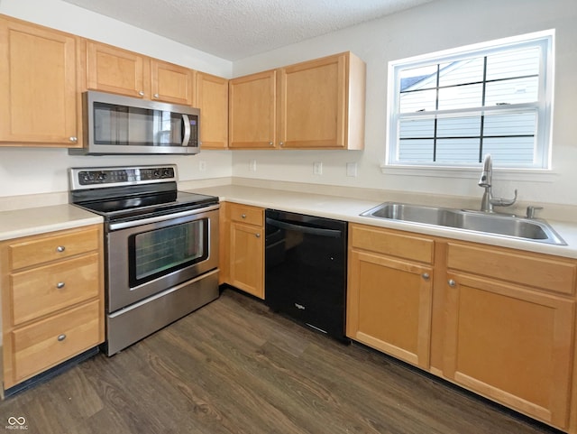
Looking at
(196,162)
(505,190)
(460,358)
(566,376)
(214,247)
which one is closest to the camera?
(566,376)

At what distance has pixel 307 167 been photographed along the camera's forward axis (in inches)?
118

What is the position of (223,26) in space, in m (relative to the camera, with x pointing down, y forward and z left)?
(-1.55, 2.59, 0.53)

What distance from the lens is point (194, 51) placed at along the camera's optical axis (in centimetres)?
310

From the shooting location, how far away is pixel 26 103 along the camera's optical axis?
1836 mm

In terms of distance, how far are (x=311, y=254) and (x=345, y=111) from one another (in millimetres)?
1075

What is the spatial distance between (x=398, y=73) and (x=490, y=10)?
654 mm

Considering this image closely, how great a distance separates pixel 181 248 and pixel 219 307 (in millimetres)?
600

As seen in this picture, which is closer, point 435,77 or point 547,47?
point 547,47

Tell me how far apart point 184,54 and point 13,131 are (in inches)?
67.1

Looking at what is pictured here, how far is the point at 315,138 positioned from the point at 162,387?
1941 mm

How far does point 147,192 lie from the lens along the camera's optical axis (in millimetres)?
2684

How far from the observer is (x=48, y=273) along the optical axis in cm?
171

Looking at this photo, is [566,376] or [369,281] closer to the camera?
[566,376]

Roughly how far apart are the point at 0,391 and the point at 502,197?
3071 millimetres

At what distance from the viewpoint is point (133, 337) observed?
6.86 feet

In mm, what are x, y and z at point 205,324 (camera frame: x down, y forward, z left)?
(797, 2371, 620)

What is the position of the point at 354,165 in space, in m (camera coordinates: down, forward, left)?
(-0.43, 2.67, -0.56)

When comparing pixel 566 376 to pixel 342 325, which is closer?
pixel 566 376

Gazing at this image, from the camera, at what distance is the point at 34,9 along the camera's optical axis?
6.77 ft

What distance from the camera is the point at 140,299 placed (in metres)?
2.11

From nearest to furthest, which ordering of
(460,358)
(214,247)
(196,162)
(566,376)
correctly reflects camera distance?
(566,376)
(460,358)
(214,247)
(196,162)

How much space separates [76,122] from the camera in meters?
2.05
